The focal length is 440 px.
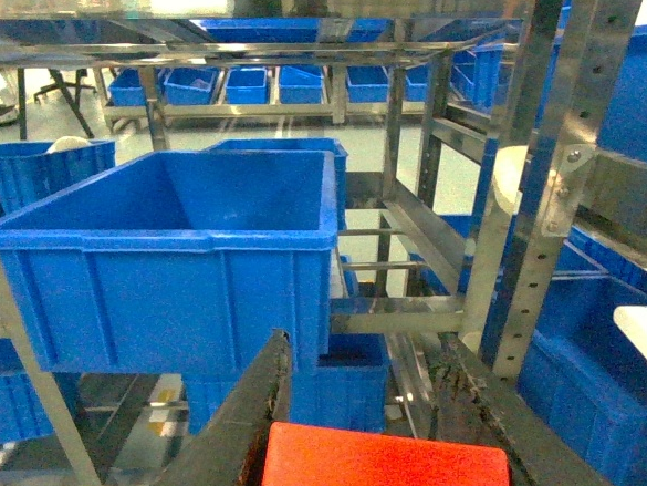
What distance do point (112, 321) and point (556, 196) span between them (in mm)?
552

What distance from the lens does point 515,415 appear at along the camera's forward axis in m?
0.072

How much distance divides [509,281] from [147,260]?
0.515m

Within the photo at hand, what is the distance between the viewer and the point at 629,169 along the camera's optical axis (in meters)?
0.493

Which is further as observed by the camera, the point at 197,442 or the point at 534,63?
the point at 534,63

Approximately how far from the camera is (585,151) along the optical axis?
54.6 centimetres

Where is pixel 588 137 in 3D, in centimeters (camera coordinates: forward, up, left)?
(53.9, 12.8, -32.2)

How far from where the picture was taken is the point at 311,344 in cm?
46.6

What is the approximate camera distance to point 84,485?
2.677 feet

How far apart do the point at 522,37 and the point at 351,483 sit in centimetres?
51.7

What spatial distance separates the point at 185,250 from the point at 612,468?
0.733 m

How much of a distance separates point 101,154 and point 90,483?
0.758 m

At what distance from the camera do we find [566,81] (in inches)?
20.43

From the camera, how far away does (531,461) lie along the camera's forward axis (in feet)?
0.208

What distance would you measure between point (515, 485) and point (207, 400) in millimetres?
913

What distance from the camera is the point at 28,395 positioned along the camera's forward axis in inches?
34.27

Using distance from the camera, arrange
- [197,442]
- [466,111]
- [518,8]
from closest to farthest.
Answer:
[197,442] < [518,8] < [466,111]

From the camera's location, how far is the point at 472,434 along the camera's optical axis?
76mm

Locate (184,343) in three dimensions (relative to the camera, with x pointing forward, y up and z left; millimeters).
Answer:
(461, -106, 145)

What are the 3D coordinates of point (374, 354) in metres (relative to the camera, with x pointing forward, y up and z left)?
(0.984, -0.250, -0.114)

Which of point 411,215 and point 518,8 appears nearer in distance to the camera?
point 518,8

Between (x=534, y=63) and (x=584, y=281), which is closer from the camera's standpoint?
(x=534, y=63)

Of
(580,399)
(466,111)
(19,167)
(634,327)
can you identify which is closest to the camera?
(634,327)
